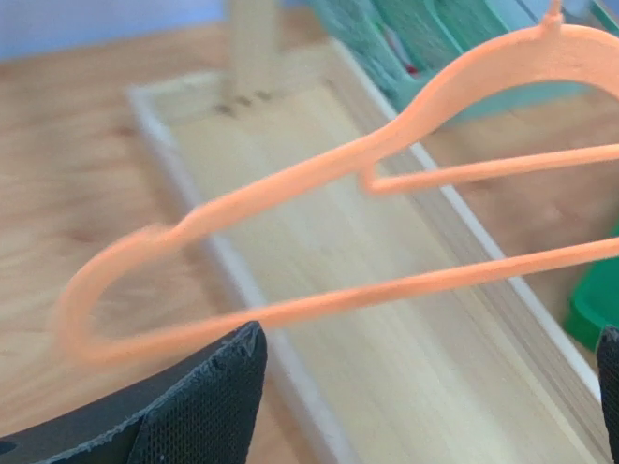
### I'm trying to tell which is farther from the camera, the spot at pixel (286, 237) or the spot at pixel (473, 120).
spot at pixel (473, 120)

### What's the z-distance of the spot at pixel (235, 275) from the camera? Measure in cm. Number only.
53.5

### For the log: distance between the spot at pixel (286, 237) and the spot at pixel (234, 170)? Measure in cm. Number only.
9.4

